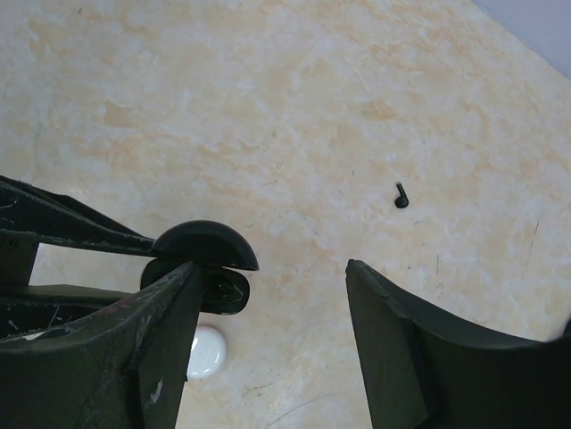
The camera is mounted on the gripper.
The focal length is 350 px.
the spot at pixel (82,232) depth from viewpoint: 13cm.
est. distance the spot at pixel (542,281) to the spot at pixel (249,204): 39cm.
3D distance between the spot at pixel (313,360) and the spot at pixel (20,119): 41cm.
